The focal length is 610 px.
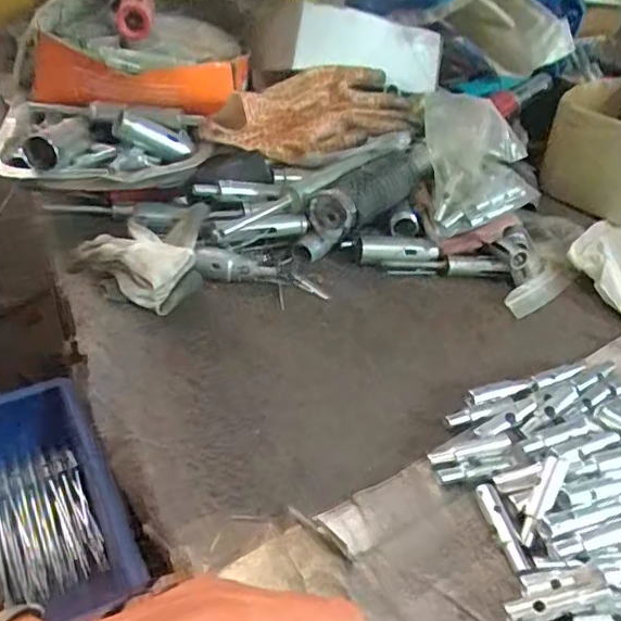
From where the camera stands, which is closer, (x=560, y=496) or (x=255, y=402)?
(x=560, y=496)

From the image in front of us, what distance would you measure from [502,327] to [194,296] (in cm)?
24.6

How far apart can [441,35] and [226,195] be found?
1.064 ft

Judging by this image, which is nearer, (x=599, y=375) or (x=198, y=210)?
(x=599, y=375)

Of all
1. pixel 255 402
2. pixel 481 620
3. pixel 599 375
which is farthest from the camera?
pixel 599 375

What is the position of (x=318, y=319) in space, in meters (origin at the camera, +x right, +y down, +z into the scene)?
(0.006, 0.007, 0.466)

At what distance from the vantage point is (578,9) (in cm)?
65.8

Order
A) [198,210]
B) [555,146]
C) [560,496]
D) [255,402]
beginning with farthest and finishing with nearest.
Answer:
1. [555,146]
2. [198,210]
3. [255,402]
4. [560,496]

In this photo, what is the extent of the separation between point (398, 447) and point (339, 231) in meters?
0.208

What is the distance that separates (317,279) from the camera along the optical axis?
50.8cm

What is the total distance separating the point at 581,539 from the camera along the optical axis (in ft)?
1.036

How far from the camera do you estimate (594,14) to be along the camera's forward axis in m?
0.948

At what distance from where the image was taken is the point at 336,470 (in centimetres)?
35.3

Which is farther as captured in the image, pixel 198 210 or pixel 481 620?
pixel 198 210

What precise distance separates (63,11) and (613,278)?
1.907 ft

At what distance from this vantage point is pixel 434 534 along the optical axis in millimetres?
330

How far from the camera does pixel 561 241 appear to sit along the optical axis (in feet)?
1.846

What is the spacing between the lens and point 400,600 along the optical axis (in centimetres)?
29.6

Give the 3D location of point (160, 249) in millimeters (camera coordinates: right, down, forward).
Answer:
(-111, -45, 445)

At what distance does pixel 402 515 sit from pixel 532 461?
8.7 centimetres

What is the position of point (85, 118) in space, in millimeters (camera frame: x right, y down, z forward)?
(-197, -168, 531)

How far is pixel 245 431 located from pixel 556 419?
0.654ft

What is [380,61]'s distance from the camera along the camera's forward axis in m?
0.650
